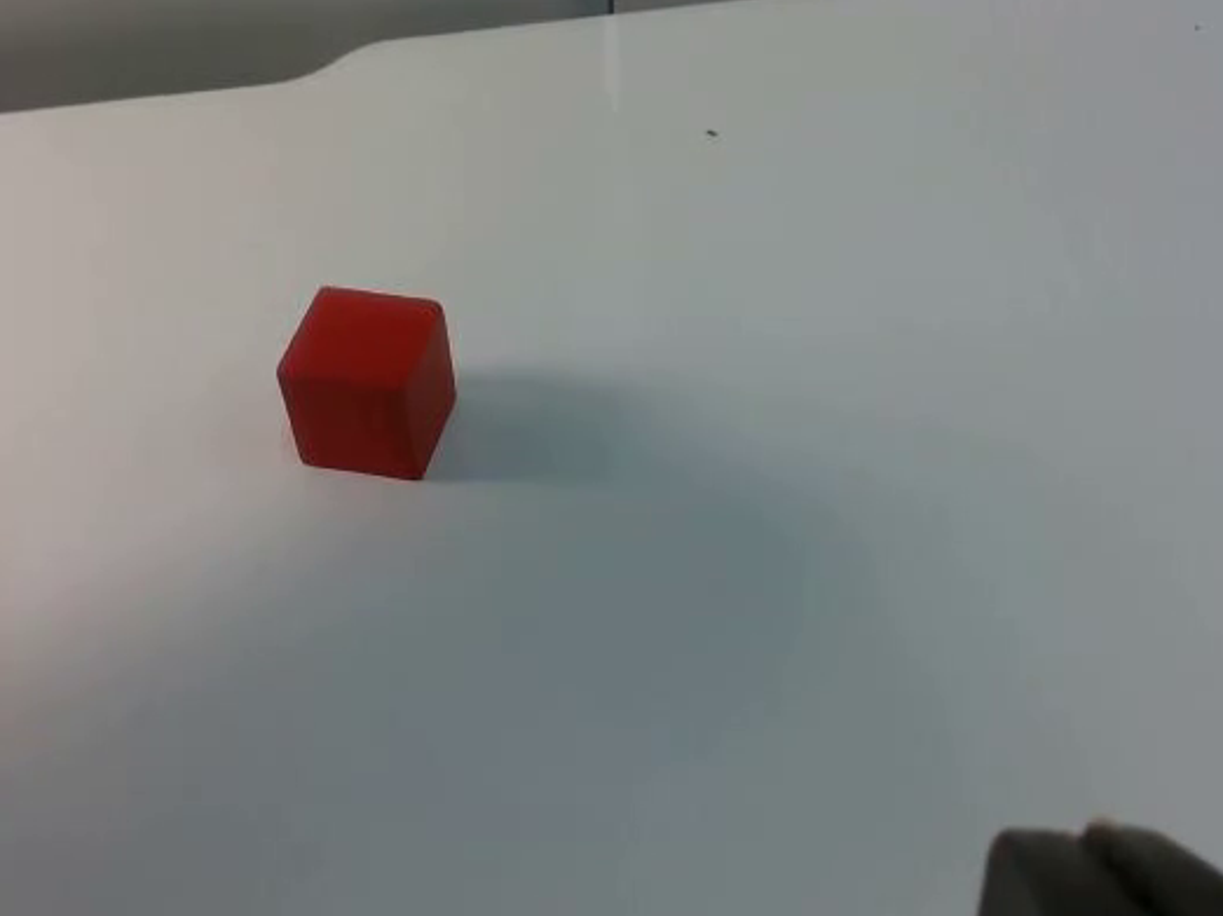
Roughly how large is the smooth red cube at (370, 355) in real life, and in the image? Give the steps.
Actual size ≈ 6.6 cm
Edges: (355, 469), (379, 293)
Apparent size = sqrt((379 - 355)^2 + (469 - 293)^2) = 178 px
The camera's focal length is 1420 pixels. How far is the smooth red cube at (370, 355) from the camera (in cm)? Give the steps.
Depth = focal length * actual size / apparent size = 1420 * 6.6 / 178 = 52.7 cm
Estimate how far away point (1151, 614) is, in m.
0.475
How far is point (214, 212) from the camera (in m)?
0.654
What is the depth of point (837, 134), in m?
0.662
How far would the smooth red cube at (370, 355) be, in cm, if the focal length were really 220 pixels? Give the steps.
Depth = focal length * actual size / apparent size = 220 * 6.6 / 178 = 8.2 cm
